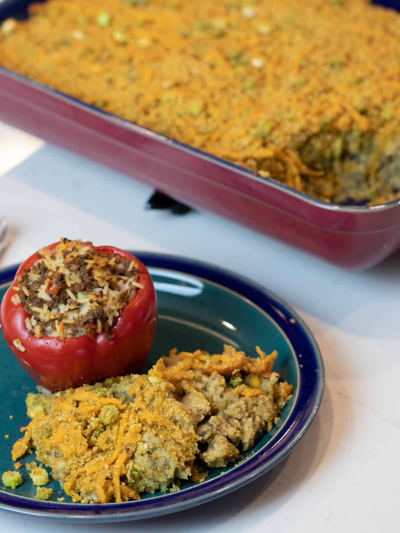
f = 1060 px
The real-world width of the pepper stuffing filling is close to seven centimetres.
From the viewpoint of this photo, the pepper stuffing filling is fifty-eight centimetres away.
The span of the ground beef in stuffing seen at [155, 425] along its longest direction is fifteen centimetres.
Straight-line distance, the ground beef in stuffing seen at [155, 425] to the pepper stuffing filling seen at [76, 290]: nine centimetres.
